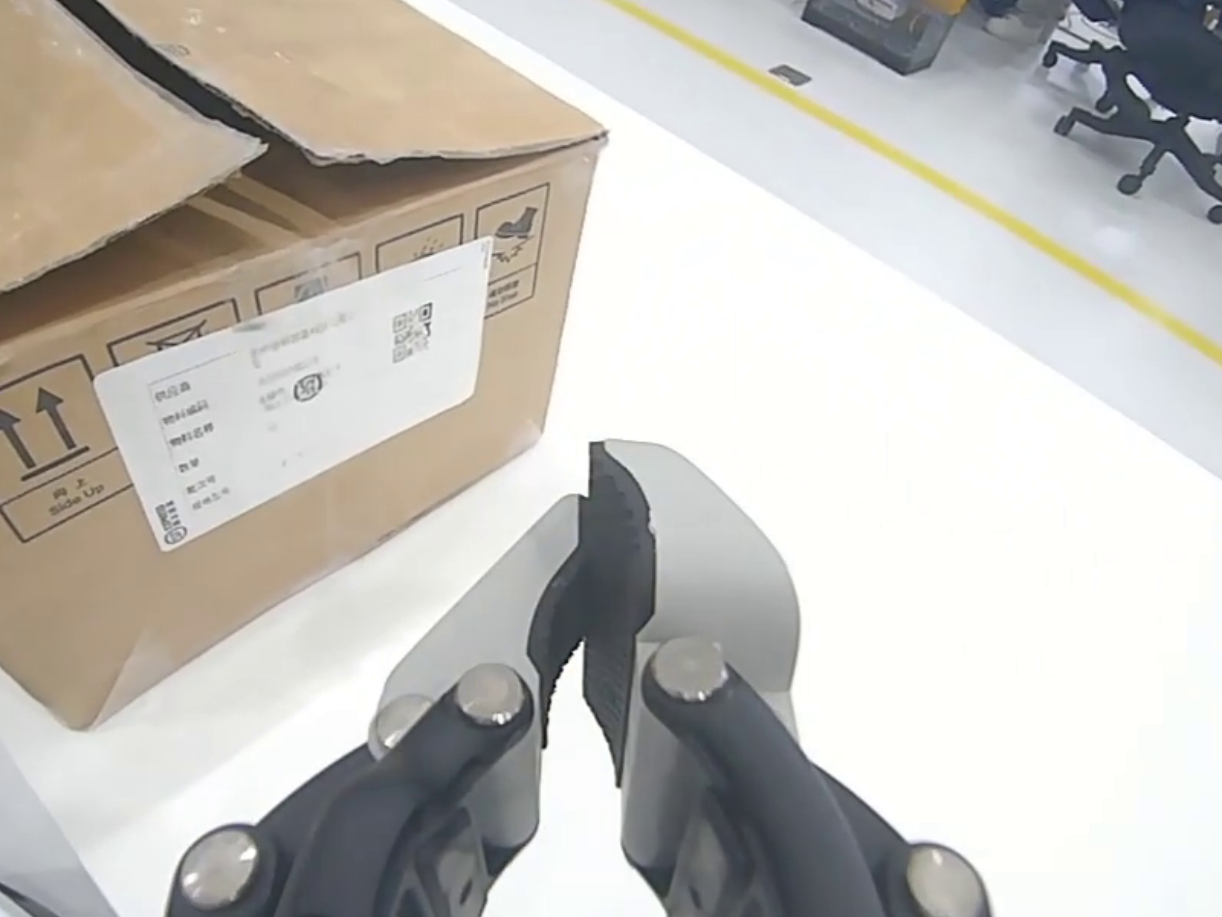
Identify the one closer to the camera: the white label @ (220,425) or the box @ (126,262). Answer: the box
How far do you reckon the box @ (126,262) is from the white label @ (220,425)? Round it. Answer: 5cm
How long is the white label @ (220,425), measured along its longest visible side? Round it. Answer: 12cm
